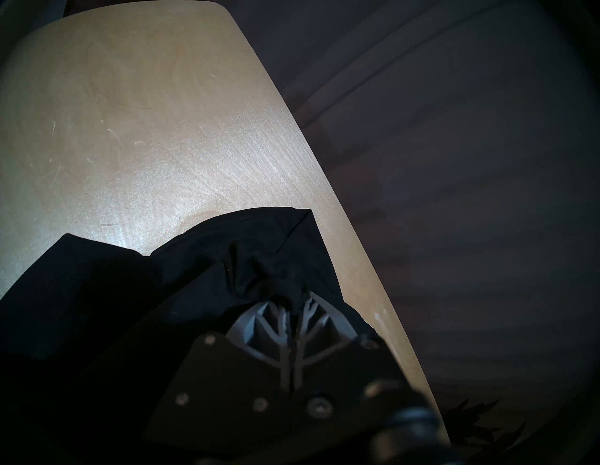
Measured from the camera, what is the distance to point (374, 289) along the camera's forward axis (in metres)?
0.330

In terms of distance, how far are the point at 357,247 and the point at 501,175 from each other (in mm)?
602

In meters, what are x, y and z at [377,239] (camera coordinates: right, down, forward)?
(0.344, 0.035, 0.953)

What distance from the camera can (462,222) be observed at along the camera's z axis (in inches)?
28.06

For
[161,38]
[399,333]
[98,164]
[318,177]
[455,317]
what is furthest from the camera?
[455,317]

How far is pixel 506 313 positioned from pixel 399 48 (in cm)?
98.7

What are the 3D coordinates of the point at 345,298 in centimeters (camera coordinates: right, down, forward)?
(6.2, 8.5, 28.4)

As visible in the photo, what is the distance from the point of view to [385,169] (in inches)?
31.18

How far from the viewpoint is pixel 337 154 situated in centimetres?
86.8

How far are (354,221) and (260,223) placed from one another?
81.2cm

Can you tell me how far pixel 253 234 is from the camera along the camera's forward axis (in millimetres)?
214

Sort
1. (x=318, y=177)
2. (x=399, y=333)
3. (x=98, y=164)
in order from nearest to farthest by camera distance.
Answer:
1. (x=98, y=164)
2. (x=318, y=177)
3. (x=399, y=333)

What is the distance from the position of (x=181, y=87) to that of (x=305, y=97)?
2.406 ft

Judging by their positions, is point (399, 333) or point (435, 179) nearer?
point (399, 333)

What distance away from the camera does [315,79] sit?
0.763 metres

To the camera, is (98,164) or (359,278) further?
(359,278)

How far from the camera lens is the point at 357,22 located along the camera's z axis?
0.585 metres

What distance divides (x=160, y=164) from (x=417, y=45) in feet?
2.419

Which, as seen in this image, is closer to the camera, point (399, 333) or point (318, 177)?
point (318, 177)

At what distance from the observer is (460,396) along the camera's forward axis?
104.3cm

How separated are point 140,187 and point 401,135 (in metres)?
0.760

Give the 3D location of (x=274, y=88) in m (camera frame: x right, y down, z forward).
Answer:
(-0.029, -0.189, 0.286)

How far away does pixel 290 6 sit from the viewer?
663 mm
